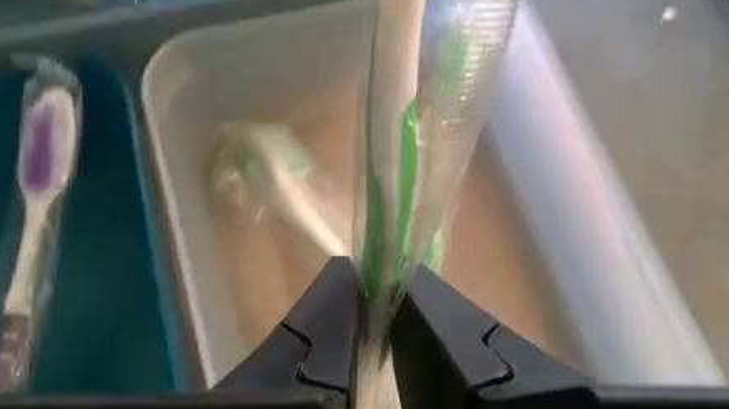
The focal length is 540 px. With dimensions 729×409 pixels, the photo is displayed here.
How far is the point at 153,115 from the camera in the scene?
148 millimetres

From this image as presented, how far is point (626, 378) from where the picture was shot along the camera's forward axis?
17.0 cm

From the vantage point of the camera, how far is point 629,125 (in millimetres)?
1282

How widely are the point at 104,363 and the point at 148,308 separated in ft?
0.076

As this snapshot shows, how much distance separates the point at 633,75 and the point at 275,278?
1.370 metres

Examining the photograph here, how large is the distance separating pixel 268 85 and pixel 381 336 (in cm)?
12.4

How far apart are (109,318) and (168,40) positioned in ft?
0.332

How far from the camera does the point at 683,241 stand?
1.203m

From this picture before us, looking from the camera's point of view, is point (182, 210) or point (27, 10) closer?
point (182, 210)

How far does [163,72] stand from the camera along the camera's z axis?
15.5 centimetres

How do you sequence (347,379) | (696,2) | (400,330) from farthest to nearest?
(696,2)
(400,330)
(347,379)

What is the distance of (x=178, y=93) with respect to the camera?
0.534 feet

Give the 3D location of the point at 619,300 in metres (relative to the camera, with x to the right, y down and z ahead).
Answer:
(0.077, 0.029, 0.169)

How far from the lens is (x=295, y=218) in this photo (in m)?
0.193

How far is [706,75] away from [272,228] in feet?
4.882

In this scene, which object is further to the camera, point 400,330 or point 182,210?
point 182,210

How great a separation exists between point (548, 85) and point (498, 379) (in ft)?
0.432

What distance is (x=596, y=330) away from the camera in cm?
17.9

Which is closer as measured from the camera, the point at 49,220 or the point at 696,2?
the point at 49,220

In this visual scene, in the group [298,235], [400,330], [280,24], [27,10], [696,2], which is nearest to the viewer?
[400,330]

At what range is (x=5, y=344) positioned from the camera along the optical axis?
141 millimetres

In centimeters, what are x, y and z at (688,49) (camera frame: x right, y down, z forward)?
(81.1, -39.2, 138.4)

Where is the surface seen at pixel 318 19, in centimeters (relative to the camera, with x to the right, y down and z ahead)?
(-1.5, -6.1, 17.3)
